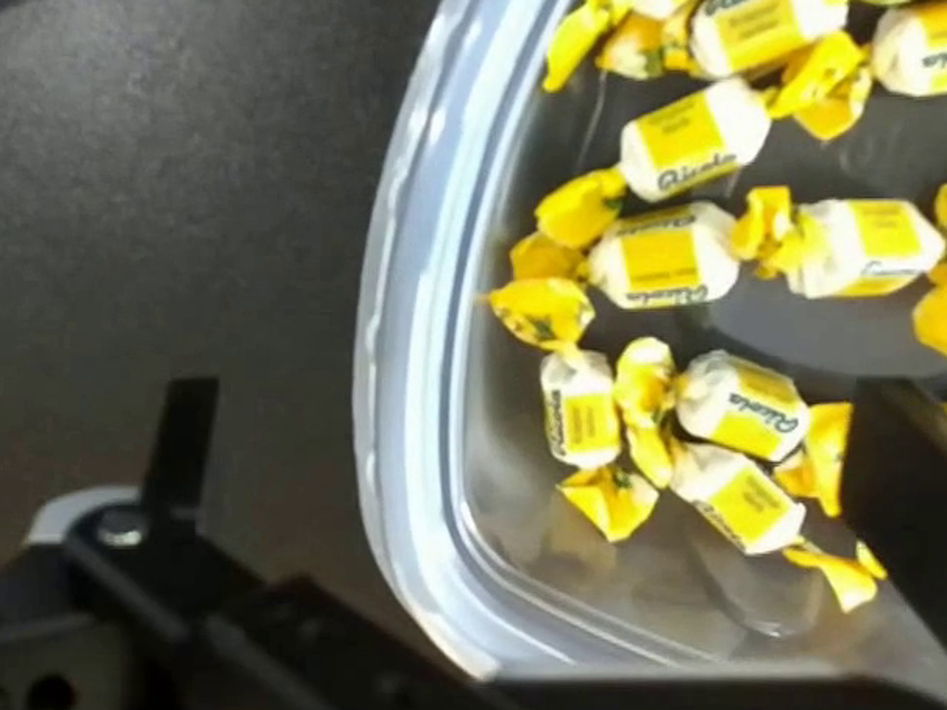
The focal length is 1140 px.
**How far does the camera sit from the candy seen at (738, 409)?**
21.6 cm

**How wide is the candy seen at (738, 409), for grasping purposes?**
1.7 cm

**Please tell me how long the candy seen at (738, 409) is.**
2.5 cm

